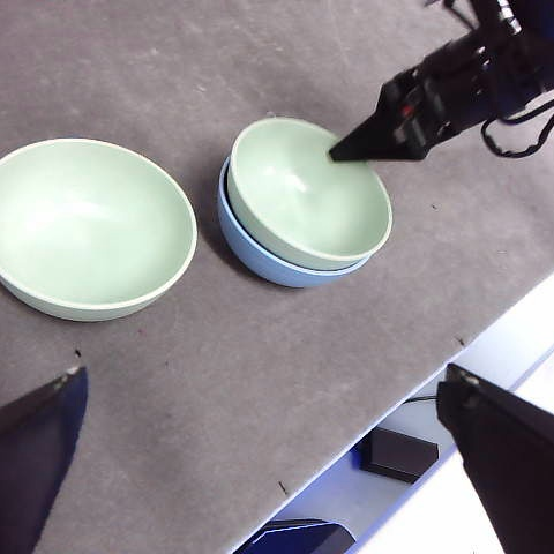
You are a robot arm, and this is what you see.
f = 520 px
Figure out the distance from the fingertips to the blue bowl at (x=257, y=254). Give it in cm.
The distance from the fingertips to the blue bowl at (x=257, y=254) is 25.3 cm.

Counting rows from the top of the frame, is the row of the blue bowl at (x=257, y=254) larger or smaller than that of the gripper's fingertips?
The row number is smaller for the blue bowl at (x=257, y=254).

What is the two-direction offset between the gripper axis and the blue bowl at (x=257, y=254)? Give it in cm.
To line the gripper up with the blue bowl at (x=257, y=254) in its own frame, it should move 0.6 cm to the left and 4.6 cm down.

